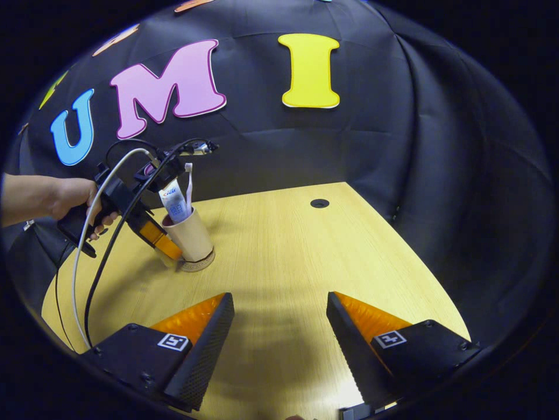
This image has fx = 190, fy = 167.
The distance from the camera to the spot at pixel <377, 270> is 288 millimetres.
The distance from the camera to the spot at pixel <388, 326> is 77 millimetres.
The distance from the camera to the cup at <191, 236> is 334 millimetres.
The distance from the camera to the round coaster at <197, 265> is 358 millimetres.
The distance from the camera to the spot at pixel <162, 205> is 641 millimetres.
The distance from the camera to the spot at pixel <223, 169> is 568 millimetres.
